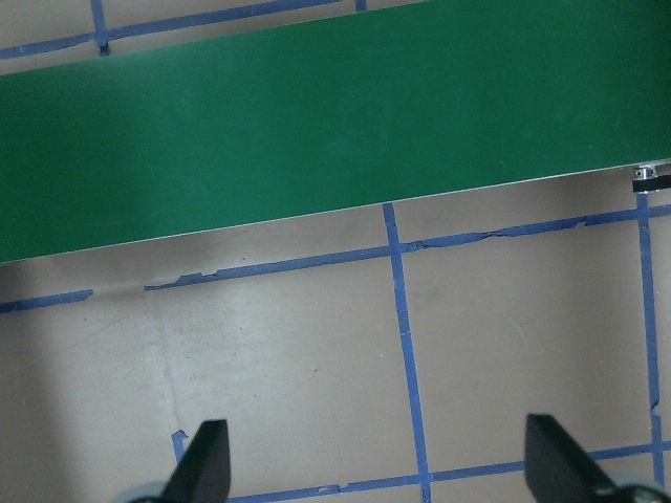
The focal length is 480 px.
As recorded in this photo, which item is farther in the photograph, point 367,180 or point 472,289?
point 472,289

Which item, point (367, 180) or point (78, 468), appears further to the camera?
point (78, 468)

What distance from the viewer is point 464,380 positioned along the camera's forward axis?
0.489 m

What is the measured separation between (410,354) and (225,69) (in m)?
0.314

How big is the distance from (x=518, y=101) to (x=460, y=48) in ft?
0.203

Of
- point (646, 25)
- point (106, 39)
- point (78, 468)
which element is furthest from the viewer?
point (78, 468)

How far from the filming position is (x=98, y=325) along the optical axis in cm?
49.0

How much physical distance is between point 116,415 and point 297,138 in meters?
0.345

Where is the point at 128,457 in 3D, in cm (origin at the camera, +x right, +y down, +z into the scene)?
(-22.2, 21.7, 50.8)

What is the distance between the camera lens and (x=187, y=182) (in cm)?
39.9

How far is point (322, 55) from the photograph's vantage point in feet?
1.269

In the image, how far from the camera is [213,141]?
1.298 ft

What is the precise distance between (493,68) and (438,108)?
0.172 feet

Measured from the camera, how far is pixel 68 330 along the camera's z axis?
0.491 meters

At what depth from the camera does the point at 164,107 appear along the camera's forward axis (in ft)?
1.296

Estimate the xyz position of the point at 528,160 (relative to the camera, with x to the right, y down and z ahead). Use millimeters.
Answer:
(152, -72, 390)

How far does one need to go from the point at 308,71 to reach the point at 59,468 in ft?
1.574

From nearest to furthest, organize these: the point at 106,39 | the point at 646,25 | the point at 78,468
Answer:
the point at 646,25, the point at 106,39, the point at 78,468

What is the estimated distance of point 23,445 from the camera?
20.03 inches

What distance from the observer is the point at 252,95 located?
15.42 inches

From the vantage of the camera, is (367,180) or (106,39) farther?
(106,39)

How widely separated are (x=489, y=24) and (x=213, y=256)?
1.047 feet

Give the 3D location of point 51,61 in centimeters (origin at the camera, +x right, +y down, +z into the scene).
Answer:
(-27.3, -18.0, 45.7)
